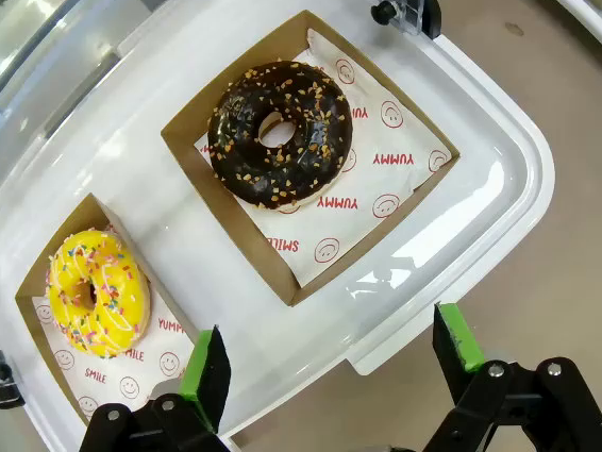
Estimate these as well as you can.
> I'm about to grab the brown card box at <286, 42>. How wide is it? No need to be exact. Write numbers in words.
one hundred thirty-four millimetres
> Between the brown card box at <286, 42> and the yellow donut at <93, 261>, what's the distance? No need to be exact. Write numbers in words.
one hundred ninety-nine millimetres
